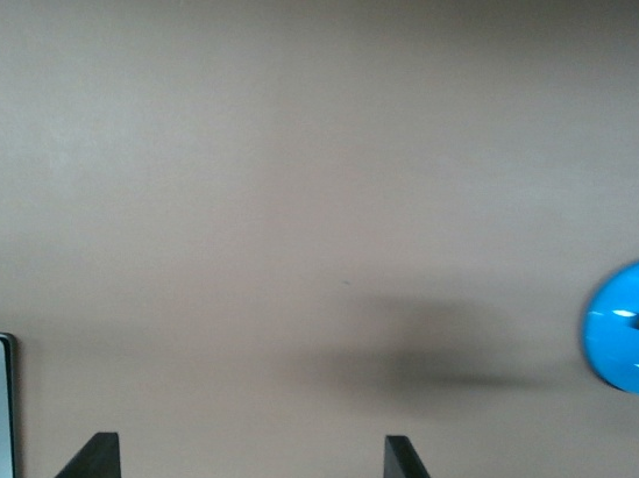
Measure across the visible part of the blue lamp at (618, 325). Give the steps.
True span ≈ 11.8 cm
Opposite edges: (618, 271), (618, 387)
Apparent span = 387 − 271 = 116 px
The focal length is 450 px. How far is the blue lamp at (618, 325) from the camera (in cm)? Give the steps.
Distance = focal length × true span ÷ apparent span = 450 × 11.8 ÷ 116 = 45.8 cm
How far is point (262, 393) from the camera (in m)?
0.461
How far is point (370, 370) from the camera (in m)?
0.456
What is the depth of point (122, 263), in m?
0.437
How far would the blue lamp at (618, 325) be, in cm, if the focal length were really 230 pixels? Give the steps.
Distance = focal length × true span ÷ apparent span = 230 × 11.8 ÷ 116 = 23.4 cm
